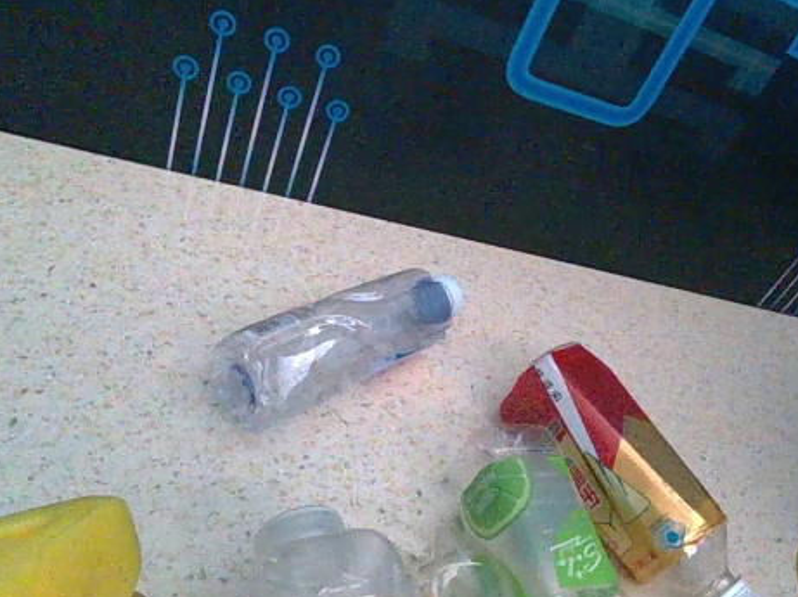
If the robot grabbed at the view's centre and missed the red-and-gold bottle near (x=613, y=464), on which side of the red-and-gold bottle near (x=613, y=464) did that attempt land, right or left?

left

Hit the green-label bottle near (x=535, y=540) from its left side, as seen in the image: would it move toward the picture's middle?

no

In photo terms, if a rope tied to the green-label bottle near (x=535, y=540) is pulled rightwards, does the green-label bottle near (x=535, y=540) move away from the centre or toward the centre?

away from the centre

